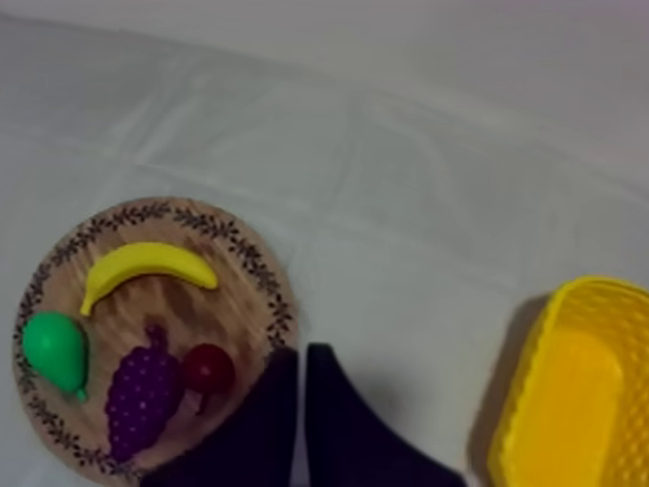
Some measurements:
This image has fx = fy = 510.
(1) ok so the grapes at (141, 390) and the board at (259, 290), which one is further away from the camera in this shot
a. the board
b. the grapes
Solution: a
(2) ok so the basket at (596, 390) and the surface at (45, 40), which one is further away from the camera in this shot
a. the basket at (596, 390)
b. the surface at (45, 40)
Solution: b
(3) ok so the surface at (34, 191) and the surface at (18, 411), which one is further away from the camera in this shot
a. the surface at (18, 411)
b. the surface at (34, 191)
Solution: b
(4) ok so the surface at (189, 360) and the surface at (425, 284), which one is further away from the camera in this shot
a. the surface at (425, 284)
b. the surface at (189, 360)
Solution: a
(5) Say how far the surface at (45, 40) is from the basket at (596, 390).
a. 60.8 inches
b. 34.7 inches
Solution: b
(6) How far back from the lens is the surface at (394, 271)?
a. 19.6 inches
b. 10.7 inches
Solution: a
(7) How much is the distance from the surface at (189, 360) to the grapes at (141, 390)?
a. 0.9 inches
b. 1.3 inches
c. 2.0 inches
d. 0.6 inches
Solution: c
